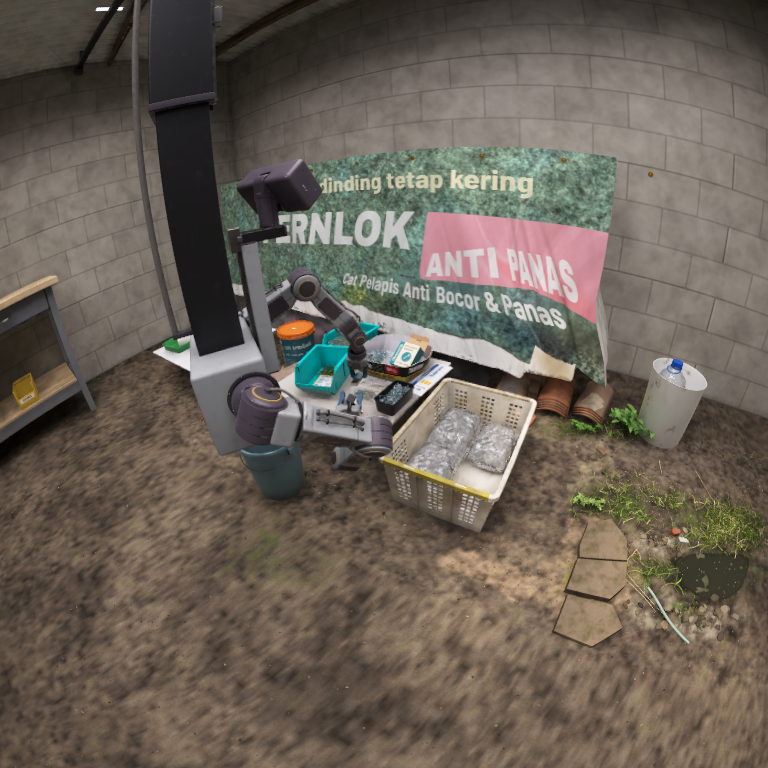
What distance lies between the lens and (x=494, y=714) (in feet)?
1.889

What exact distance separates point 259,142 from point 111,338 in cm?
201.2

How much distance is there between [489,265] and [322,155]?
1.704 m

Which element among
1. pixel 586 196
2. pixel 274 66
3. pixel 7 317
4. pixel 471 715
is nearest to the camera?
pixel 471 715

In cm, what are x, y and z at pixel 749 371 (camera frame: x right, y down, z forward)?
(210.7, -7.2, 131.5)

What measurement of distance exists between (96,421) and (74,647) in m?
1.445

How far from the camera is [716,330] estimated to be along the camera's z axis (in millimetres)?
1378

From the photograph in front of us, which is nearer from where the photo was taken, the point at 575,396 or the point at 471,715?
the point at 471,715

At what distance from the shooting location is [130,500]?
3.923 ft

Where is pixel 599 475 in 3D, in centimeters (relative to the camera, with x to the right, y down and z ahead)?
(85.2, 36.2, 122.2)

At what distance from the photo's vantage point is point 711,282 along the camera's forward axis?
1298 mm

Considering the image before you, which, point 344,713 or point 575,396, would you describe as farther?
point 575,396

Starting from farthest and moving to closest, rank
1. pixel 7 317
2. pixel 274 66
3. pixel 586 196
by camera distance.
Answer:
1. pixel 274 66
2. pixel 7 317
3. pixel 586 196

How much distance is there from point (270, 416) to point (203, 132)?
56.5 cm

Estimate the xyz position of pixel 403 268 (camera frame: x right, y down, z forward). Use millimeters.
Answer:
(93, -549, 1656)

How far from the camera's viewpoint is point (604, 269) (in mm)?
1649

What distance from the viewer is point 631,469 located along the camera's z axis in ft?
3.996

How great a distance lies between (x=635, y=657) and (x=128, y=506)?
184.1 cm

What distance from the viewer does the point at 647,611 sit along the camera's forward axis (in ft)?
2.343

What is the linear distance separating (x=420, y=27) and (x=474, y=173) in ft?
4.329

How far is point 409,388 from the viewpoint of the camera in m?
1.396

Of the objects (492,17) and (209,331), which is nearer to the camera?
(209,331)

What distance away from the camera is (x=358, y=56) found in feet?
5.553
